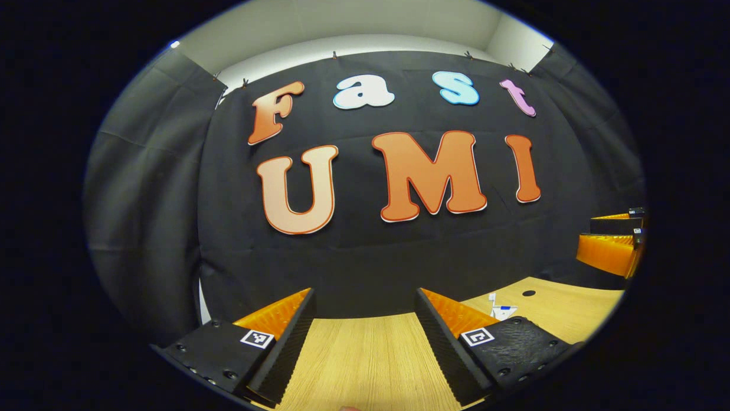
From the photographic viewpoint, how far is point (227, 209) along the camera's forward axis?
502mm

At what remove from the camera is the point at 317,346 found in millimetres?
371

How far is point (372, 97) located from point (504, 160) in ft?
1.59

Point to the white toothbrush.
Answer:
[492, 299]

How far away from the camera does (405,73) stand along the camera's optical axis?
0.53 m

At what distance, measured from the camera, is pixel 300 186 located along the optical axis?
0.50 m

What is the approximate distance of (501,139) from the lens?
0.48m

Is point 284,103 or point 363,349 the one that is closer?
point 363,349

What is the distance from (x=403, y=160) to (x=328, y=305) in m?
0.51

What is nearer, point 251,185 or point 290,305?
point 290,305

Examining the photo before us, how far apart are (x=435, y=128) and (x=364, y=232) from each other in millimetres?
406

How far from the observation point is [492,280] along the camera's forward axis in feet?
1.40

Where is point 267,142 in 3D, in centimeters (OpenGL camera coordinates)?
(-31.7, 23.5, -52.7)

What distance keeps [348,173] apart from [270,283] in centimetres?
43.3

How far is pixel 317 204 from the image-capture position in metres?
0.48

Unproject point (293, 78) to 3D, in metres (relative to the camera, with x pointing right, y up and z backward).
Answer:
(-0.292, 0.593, -0.566)

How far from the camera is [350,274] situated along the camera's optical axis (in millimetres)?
464
